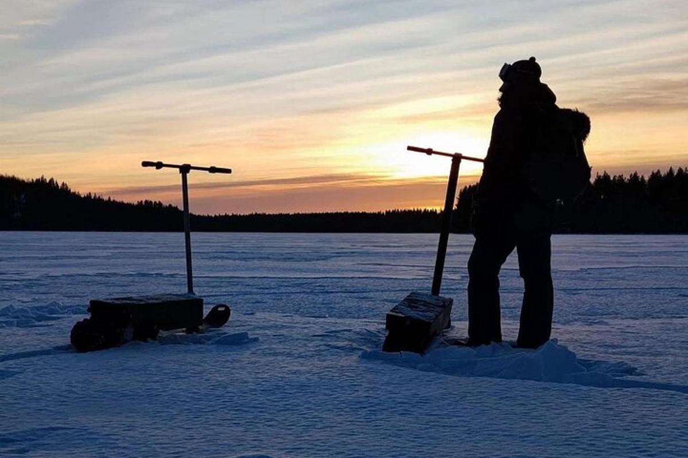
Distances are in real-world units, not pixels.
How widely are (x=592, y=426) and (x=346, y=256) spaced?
21.2 m

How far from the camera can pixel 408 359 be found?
455 centimetres

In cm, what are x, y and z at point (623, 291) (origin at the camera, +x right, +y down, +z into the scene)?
(404, 90, 991)

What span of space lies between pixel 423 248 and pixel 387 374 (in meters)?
34.3

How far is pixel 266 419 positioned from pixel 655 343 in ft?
11.6

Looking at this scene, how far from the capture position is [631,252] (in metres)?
27.7

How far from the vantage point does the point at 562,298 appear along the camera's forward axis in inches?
357

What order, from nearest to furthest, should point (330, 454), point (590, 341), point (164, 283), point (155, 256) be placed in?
point (330, 454)
point (590, 341)
point (164, 283)
point (155, 256)

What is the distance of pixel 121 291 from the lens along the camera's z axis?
996 cm

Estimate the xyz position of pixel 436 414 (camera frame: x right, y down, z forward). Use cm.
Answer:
(43, 86, 317)

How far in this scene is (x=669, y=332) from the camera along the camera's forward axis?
5.81m

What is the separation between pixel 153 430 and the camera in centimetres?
289

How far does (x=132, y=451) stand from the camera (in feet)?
8.52

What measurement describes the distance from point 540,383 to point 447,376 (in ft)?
1.80

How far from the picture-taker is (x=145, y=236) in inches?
3051

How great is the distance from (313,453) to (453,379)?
1.61m

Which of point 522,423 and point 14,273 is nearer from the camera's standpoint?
point 522,423

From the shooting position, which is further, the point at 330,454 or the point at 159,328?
the point at 159,328

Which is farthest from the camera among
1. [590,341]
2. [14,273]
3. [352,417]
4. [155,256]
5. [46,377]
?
[155,256]

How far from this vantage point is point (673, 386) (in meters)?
3.76

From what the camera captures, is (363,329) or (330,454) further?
(363,329)

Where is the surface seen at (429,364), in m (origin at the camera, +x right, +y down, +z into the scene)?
(0.55, 0.87, 4.41)

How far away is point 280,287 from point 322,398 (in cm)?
707
